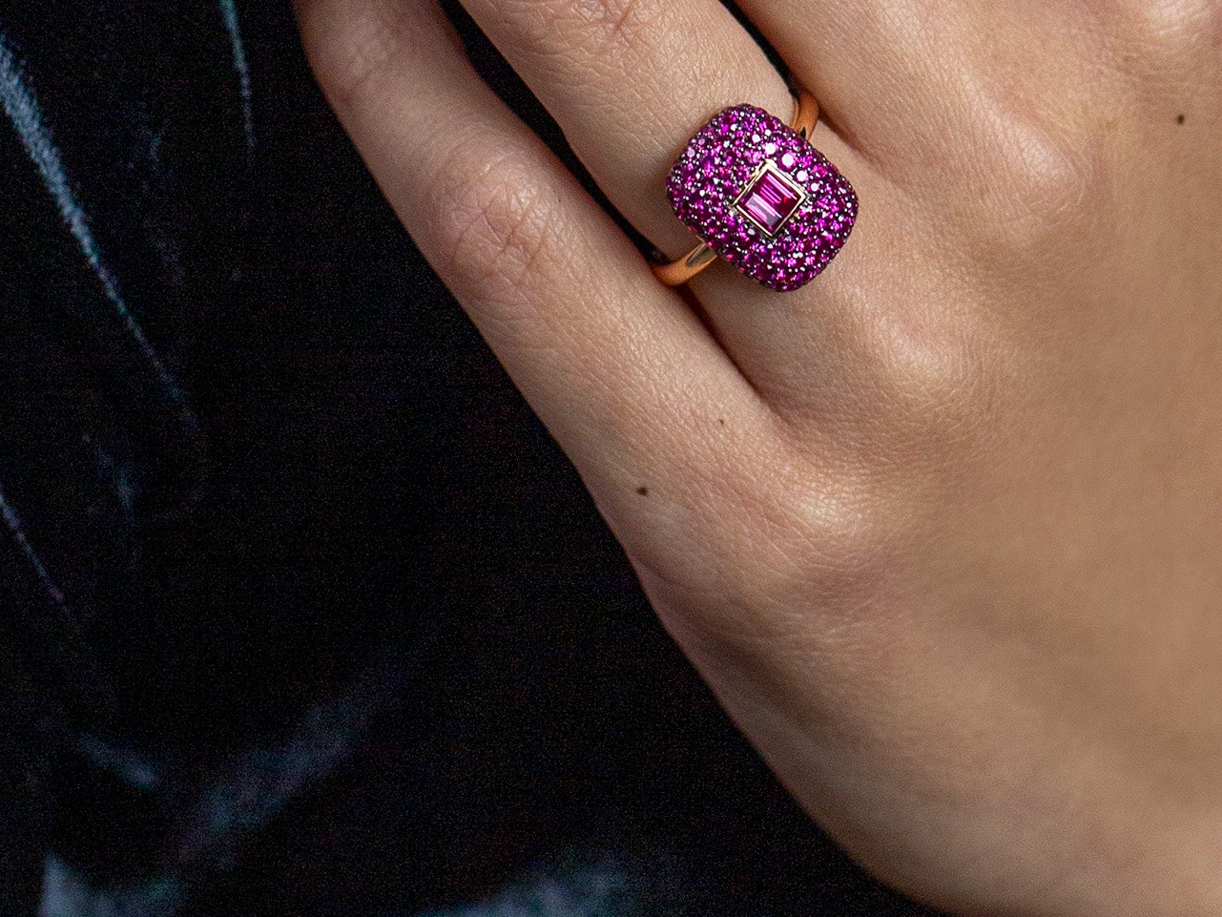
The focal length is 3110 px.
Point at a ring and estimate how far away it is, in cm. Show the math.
Position in the image: (758, 198)
Edges: (686, 142), (834, 252)
Span in the image = sqrt((834 - 686)**2 + (252 - 142)**2) = 184 px
Physical span ~ 1.8 cm
Distance = focal length * physical span / span in the image = 3110 * 1.8 / 184 = 30.4 cm
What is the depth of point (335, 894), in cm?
36.8
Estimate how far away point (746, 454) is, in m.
0.32
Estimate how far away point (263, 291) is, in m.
0.34
